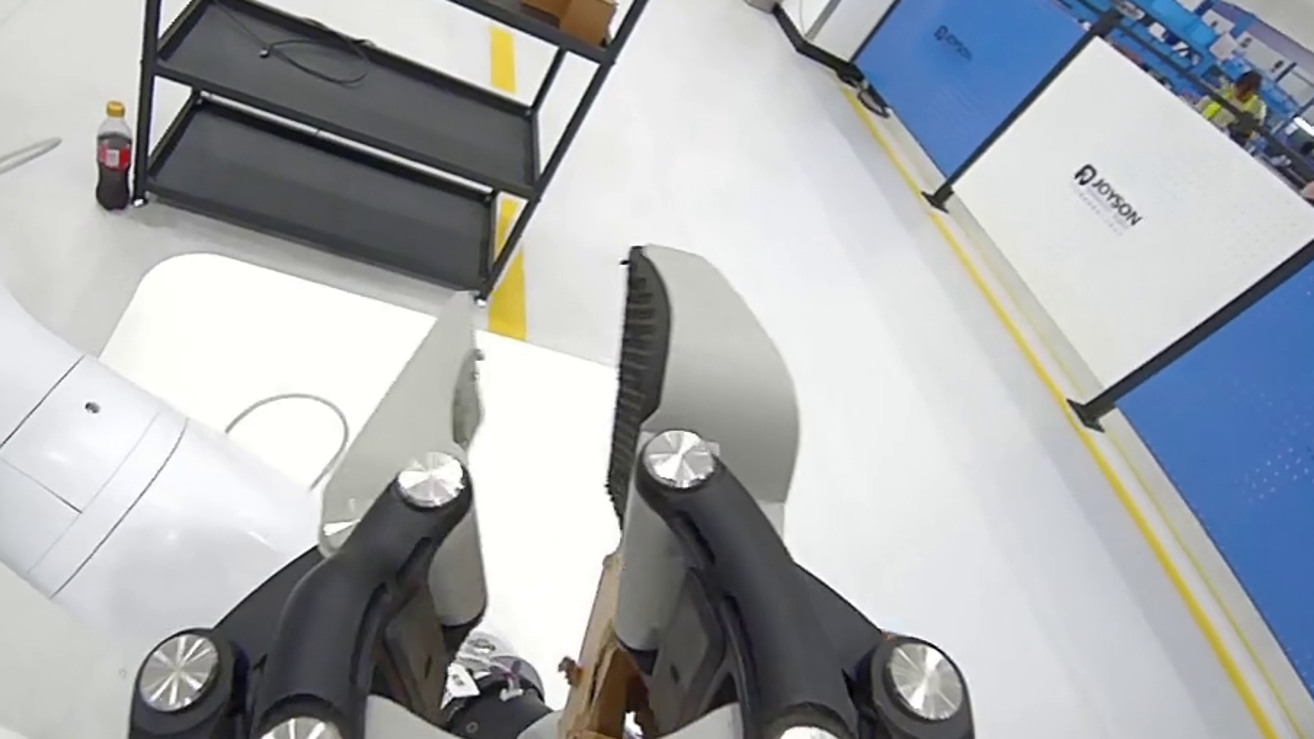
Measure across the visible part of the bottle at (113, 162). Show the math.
True size ≈ 19.3 cm
Edge pixels: (113, 101), (113, 210)
Apparent size = 210 - 101 = 109 px
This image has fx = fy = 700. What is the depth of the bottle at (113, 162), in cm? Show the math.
Distance = focal length · true size / apparent size = 700 · 19.3 / 109 = 123.9 cm
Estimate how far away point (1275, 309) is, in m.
2.111
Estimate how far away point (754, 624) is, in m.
0.071
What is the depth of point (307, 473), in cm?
50.0
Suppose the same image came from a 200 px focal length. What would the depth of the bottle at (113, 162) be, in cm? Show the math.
Distance = focal length · true size / apparent size = 200 · 19.3 / 109 = 35.4 cm
